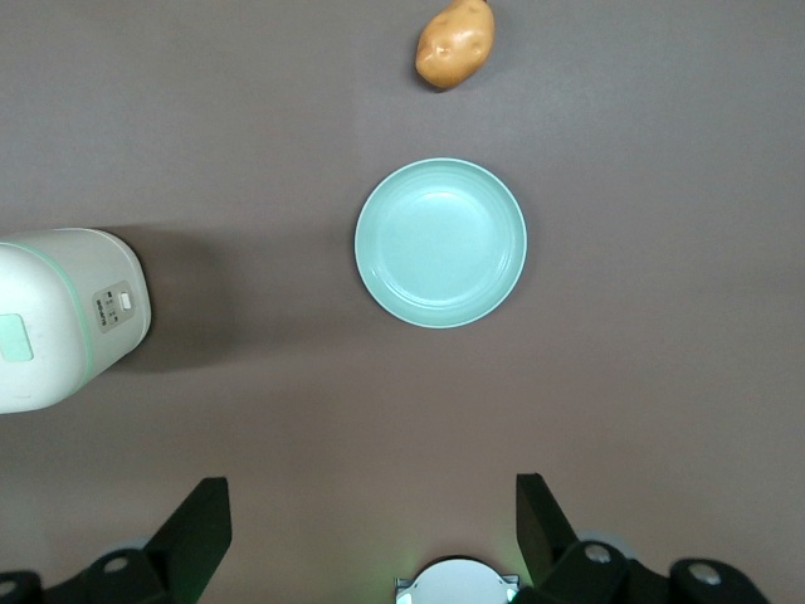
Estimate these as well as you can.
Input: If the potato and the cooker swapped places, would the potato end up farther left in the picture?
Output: yes
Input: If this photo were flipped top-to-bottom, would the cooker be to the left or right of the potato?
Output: left
